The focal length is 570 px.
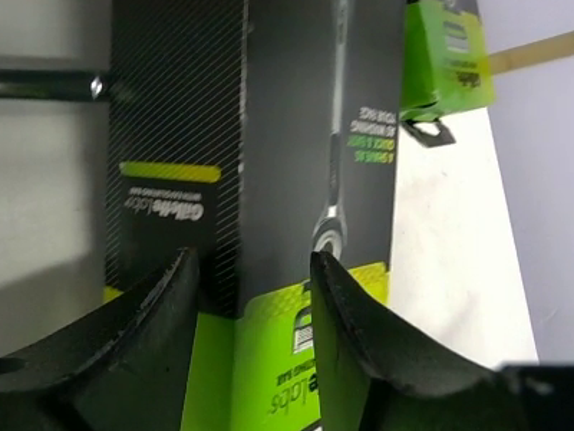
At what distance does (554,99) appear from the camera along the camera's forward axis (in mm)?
632

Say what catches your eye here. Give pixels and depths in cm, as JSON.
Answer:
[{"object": "black-and-green razor box", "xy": [250, 59], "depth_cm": 14.5}]

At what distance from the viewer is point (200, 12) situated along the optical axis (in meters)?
0.15

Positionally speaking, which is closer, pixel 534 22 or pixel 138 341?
pixel 138 341

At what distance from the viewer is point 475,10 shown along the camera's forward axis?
0.31 meters

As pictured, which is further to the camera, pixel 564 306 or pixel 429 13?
pixel 564 306

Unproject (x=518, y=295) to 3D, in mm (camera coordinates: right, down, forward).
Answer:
(251, 86, 617)

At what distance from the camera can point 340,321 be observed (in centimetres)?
9.6

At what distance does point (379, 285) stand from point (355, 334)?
131 millimetres

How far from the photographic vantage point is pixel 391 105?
215mm

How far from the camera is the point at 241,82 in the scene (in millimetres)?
145

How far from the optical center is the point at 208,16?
0.485 feet

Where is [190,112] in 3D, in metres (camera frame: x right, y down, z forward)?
(-0.027, -0.028, 0.154)

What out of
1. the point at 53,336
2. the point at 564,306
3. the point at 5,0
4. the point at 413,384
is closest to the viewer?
the point at 413,384

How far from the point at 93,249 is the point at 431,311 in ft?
0.95

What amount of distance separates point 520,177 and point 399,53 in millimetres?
508

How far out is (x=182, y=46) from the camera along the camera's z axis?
0.15 meters

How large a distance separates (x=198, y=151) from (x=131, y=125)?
2.7 cm
